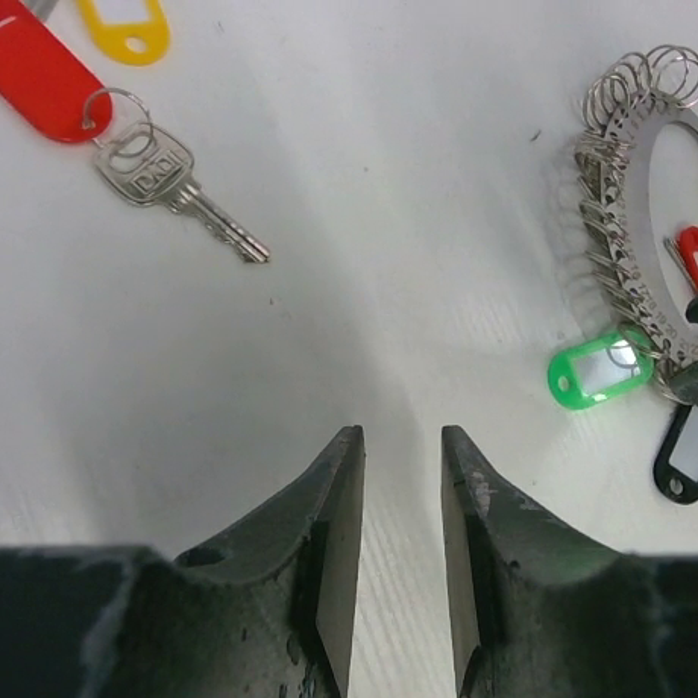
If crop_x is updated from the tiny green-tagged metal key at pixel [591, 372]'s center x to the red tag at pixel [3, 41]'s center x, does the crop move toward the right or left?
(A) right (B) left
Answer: B
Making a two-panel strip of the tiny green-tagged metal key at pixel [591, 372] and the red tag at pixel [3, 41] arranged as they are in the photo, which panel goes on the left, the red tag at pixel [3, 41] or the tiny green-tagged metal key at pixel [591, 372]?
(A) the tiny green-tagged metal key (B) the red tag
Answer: B
